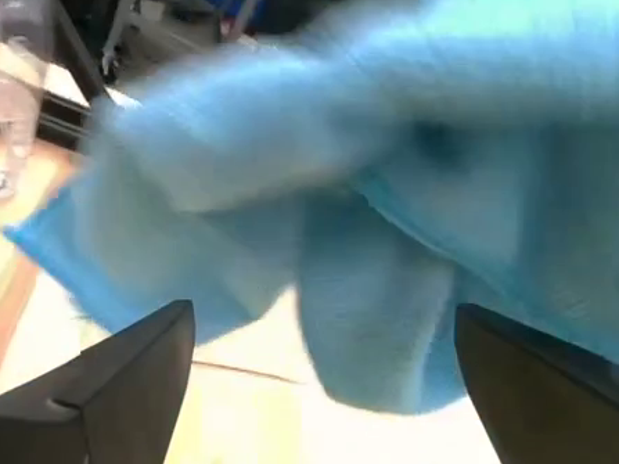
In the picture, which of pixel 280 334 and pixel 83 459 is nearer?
pixel 83 459

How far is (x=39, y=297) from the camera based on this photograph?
0.326 metres

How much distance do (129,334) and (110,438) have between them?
0.021 m

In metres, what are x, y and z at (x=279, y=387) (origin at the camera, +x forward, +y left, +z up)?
(0.389, 0.027, -0.136)

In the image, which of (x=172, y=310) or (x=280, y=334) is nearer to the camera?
(x=172, y=310)

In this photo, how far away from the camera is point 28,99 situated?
1.093ft

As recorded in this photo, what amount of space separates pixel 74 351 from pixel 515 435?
311 millimetres

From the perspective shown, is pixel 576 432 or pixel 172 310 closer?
pixel 576 432

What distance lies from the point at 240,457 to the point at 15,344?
176 mm

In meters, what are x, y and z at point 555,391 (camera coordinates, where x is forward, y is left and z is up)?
(0.073, -0.039, -0.025)

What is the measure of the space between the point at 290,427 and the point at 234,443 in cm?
5.5

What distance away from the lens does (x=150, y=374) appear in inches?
3.07

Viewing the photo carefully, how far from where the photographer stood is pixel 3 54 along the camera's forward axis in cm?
30.1

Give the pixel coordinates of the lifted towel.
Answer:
(391, 195)

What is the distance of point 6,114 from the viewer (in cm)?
32.5

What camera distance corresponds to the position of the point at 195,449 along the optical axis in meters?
0.307

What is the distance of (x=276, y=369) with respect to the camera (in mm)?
401

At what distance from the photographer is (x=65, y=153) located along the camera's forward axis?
46.2 centimetres
